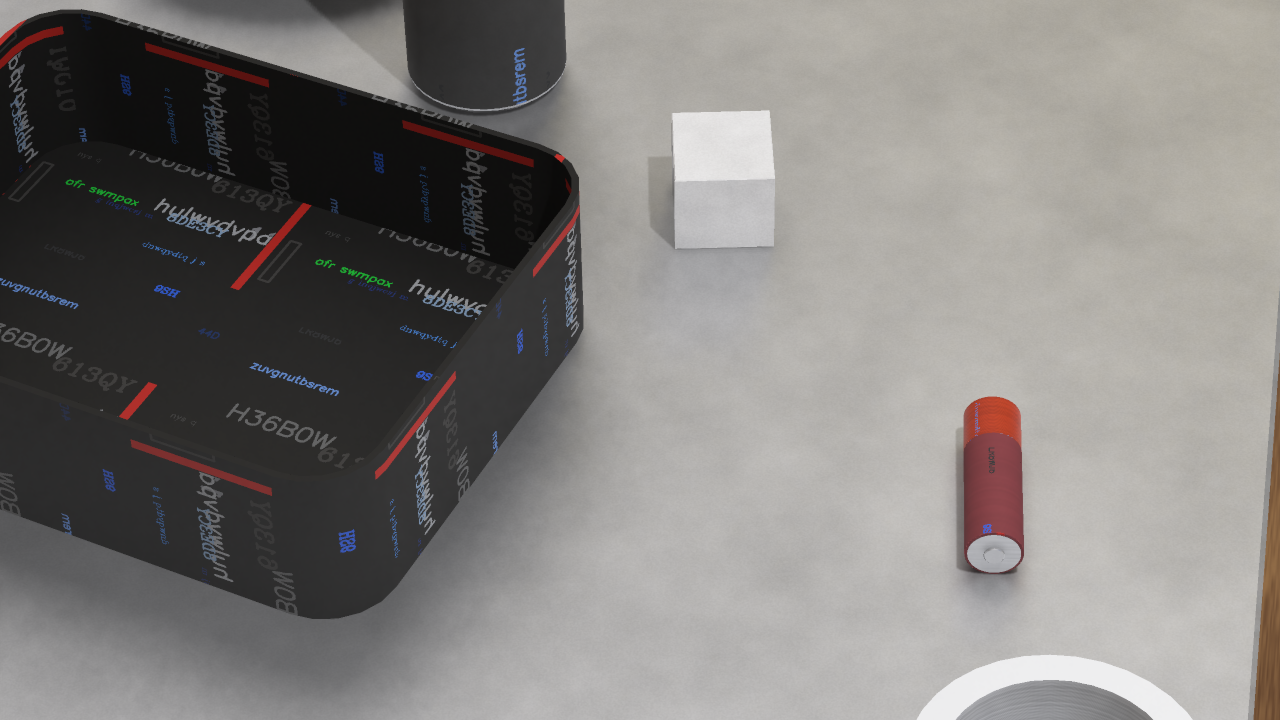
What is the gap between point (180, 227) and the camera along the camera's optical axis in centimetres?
134.8

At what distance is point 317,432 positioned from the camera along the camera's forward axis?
1.261m

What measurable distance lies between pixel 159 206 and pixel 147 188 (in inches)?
0.50

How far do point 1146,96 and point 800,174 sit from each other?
151mm

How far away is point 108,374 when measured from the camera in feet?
4.220

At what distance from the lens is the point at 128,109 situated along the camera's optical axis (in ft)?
4.496

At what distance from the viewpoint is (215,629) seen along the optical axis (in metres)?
1.193

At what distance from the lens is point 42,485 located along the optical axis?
3.993ft

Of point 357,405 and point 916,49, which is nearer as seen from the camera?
point 357,405

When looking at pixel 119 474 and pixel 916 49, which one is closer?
pixel 119 474

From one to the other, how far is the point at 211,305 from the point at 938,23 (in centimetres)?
34.1

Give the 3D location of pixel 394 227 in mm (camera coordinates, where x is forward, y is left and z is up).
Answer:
(1343, 96, 52)

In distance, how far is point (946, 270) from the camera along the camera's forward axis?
1.327 metres

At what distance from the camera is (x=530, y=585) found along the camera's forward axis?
1.207 m

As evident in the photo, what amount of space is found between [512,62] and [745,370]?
18.2cm

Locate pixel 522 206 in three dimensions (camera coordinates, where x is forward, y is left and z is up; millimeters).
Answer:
(1303, 45, 58)

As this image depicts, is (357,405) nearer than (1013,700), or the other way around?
(1013,700)
